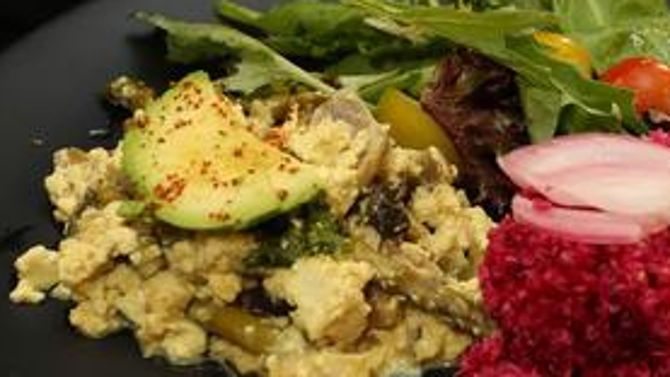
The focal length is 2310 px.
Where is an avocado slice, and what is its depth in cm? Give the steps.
Position in the image: (209, 163)
Endpoints: (129, 126), (303, 201)
Size in pixels = √((303 − 129)² + (201 − 126)²) = 189 px
Physical size ≈ 4.8 cm
Depth = focal length × physical size / size in pixels = 2310 × 4.8 / 189 = 58.7 cm
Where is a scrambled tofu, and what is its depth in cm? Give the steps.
Position in the image: (281, 274)
Endpoints: (15, 264), (475, 283)
Size in pixels = √((475 − 15)² + (283 − 264)²) = 460 px
Physical size ≈ 11.4 cm
Depth = focal length × physical size / size in pixels = 2310 × 11.4 / 460 = 57.2 cm
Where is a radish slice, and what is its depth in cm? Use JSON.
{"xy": [608, 177], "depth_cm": 55.1}
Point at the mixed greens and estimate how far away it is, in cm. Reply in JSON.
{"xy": [492, 59], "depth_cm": 61.7}
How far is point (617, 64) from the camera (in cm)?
62.4
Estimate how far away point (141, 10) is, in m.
0.66
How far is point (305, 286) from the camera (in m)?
0.56
